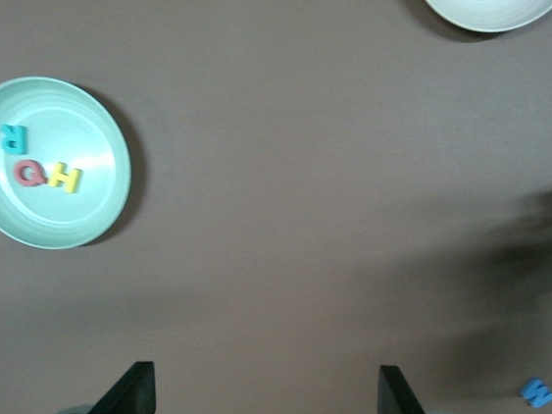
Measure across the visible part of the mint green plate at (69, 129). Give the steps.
Real size ≈ 19.8 cm
Edge pixels: (52, 78), (52, 248)
Apparent size = 248 - 78 = 170 px
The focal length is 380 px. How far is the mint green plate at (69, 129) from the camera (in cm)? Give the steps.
Depth = focal length × real size / apparent size = 380 × 19.8 / 170 = 44.3 cm
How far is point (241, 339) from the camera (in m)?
0.51
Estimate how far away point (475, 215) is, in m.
0.48
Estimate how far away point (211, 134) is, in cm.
46.1
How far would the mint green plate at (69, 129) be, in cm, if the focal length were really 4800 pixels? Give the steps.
Depth = focal length × real size / apparent size = 4800 × 19.8 / 170 = 559.1 cm
